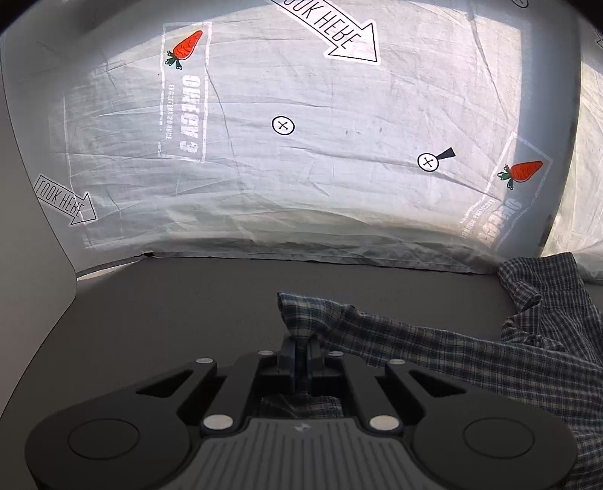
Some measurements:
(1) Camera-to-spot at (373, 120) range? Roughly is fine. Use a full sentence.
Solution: By my estimate, the spot at (373, 120) is 29 cm from the camera.
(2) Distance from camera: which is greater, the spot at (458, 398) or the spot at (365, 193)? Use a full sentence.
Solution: Comparing the spot at (458, 398) with the spot at (365, 193), the object at greater depth is the spot at (365, 193).
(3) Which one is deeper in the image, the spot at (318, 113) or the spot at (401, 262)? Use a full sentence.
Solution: Measured from the camera, the farther of the spot at (401, 262) and the spot at (318, 113) is the spot at (401, 262).
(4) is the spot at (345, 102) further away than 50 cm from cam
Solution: no
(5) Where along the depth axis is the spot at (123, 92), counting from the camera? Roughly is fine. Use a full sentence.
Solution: The spot at (123, 92) has a depth from the camera of 29 cm.
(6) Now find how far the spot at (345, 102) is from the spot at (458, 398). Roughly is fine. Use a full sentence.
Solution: In the real scene, the spot at (458, 398) and the spot at (345, 102) are separated by 32 cm, point to point.
